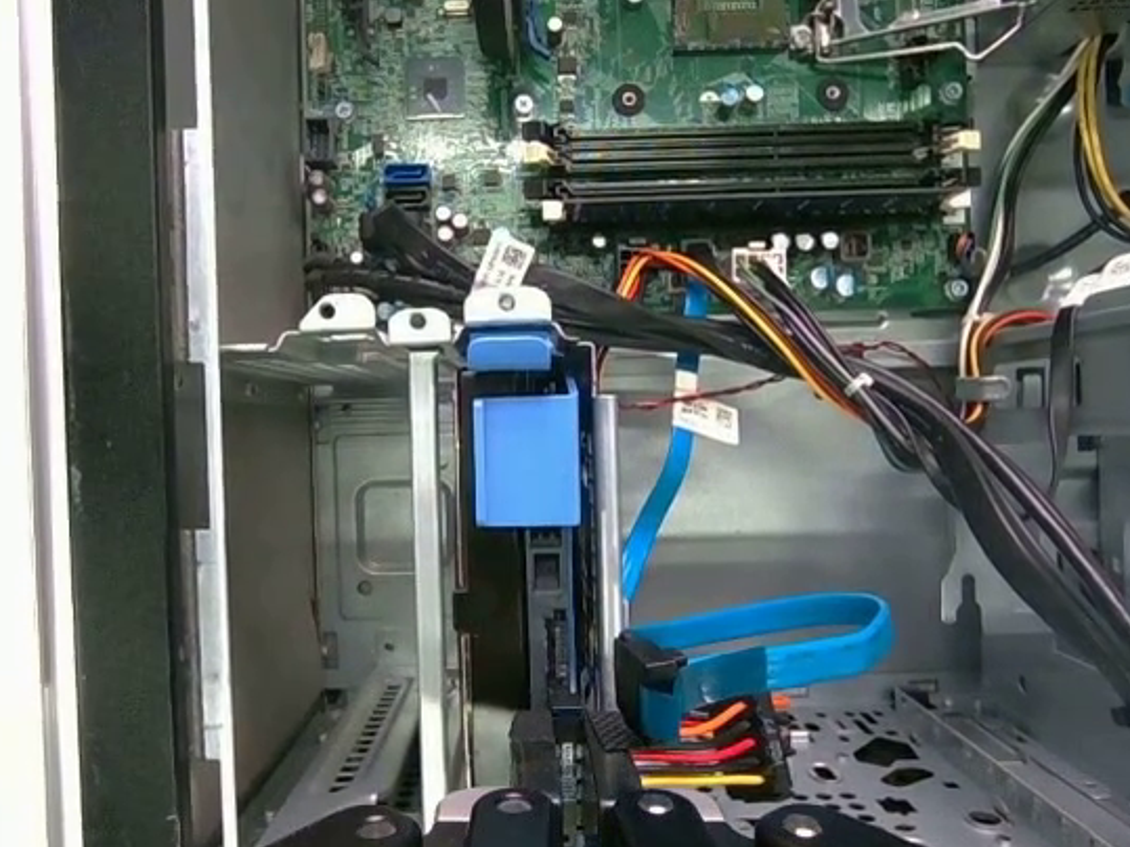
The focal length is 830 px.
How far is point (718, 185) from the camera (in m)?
0.295
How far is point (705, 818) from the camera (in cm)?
11.0
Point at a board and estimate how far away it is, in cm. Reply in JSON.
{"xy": [399, 93], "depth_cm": 30.9}
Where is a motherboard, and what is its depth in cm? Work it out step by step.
Pixel: (590, 84)
Endpoints: (305, 114), (967, 114)
Size in the image = 967 - 305 = 662 px
True size ≈ 24.5 cm
Distance from the camera = focal length · true size / size in the image = 830 · 24.5 / 662 = 30.7 cm
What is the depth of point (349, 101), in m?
0.309
